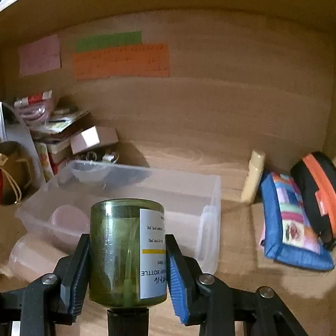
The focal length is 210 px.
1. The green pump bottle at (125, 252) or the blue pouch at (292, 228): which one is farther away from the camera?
blue pouch
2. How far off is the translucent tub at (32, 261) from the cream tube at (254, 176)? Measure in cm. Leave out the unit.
35.9
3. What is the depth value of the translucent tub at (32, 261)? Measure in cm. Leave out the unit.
17.2
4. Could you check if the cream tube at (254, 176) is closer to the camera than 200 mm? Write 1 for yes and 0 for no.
0
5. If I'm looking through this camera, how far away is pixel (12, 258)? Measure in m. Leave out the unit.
0.168
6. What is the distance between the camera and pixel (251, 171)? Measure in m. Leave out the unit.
0.350
